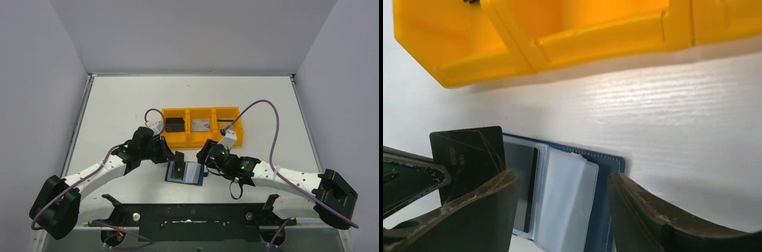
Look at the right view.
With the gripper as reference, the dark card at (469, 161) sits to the left.
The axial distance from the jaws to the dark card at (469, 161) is 4.6 centimeters.
